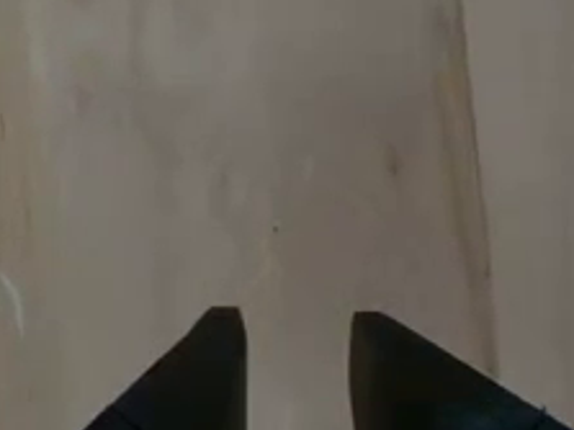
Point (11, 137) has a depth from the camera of 7.0 inches.
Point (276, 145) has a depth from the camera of 7.0 inches.
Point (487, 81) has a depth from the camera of 7.0 inches.
